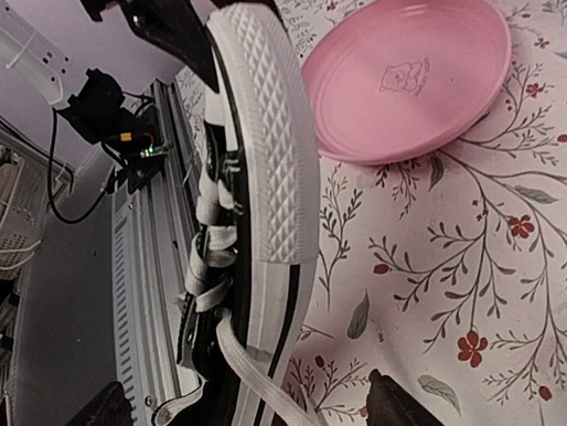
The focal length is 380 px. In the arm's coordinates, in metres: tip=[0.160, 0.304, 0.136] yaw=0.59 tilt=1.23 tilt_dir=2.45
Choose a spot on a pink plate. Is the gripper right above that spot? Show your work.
Pink plate: pixel (405, 74)
Going straight down, the gripper lands at: (399, 418)
Gap right in the picture ≈ 0.078 m
Gap up in the picture ≈ 0.241 m
Picture right, in the arm's axes = (cos(yaw), sin(yaw)) = (cos(0.59), sin(0.59)) = (0.831, 0.556)
Picture up, in the arm's axes = (-sin(yaw), cos(yaw)) = (-0.556, 0.831)
Move = gap right × picture right + gap up × picture up = 0.078 × (0.831, 0.556) + 0.241 × (-0.556, 0.831) = (-0.069, 0.244) m
Goal = tip + move = (0.160, 0.304) + (-0.069, 0.244) = (0.091, 0.548) m
Length of the move = √((-0.069)² + 0.244²) = 0.254 m
Lined up (within 0.02 m)? 0.254 ≥ 0.02, so no
